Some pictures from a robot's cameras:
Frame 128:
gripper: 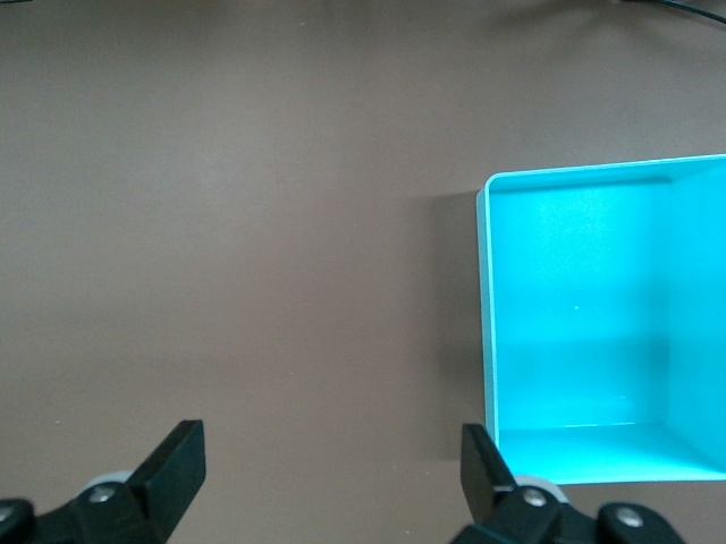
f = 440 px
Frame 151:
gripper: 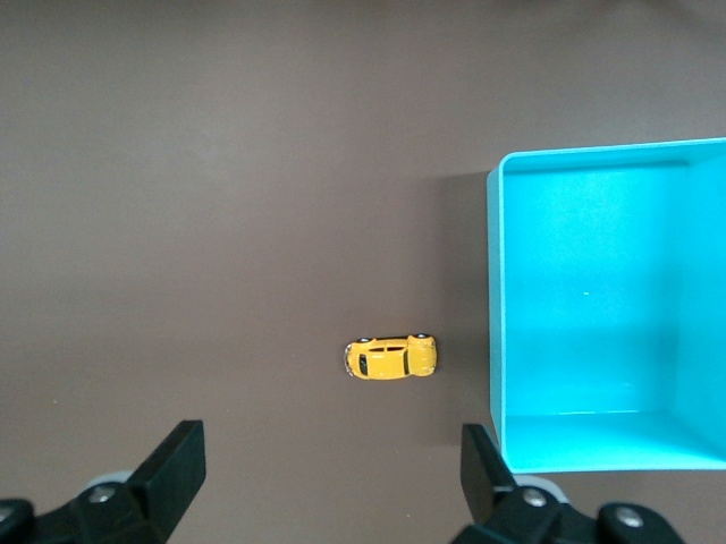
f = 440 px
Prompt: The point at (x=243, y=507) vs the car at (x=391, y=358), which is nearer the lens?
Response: car at (x=391, y=358)

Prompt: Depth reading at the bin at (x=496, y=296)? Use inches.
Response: 17.8

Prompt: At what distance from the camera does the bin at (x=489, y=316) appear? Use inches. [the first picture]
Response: 17.7

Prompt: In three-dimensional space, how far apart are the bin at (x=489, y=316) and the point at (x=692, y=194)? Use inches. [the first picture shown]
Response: 10.2

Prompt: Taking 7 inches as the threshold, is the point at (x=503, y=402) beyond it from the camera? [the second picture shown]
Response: Yes.

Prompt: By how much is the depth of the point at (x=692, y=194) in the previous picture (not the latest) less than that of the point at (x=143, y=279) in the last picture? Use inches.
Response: 3.1

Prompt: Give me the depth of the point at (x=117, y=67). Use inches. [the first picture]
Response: 20.6

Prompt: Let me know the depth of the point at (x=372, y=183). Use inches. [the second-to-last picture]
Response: 20.5

